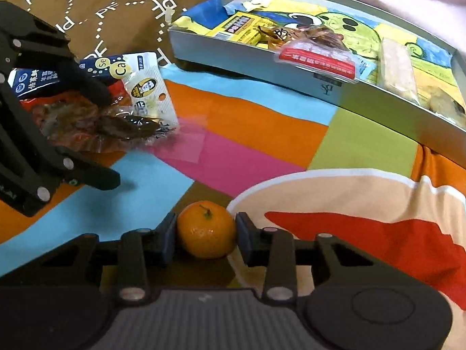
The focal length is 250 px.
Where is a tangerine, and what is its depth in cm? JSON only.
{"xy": [206, 229], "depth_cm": 12.4}
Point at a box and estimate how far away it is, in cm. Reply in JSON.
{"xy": [323, 87], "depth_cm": 18.3}
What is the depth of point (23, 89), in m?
0.206
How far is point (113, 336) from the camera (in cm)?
4.0
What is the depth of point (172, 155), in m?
0.193
